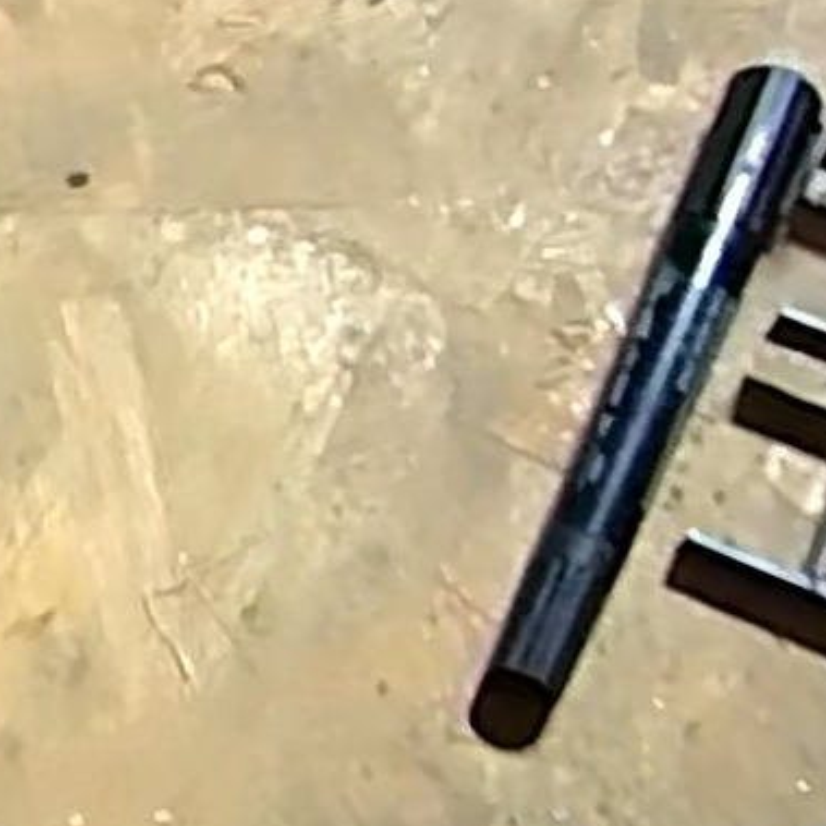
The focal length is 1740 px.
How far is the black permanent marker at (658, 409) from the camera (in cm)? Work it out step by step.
Edge pixels: (794, 71), (487, 747)
Physical span across the line of sight ≈ 14.2 cm
Apparent span = √((794 - 487)² + (747 - 71)²) = 742 px
Distance = focal length · physical span / apparent span = 1740 · 14.2 / 742 = 33.3 cm
